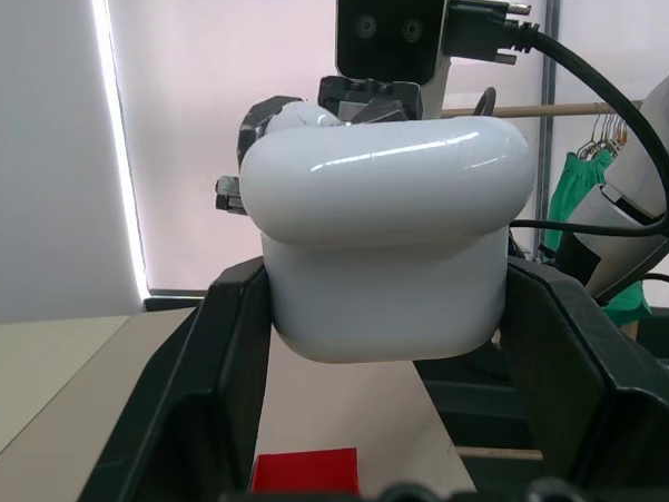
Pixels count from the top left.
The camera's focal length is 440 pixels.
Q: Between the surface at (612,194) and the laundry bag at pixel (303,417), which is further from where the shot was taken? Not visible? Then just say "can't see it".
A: can't see it
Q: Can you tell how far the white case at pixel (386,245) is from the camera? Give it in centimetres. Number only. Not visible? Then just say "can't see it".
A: 8.2
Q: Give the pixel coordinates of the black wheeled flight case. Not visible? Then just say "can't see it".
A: can't see it
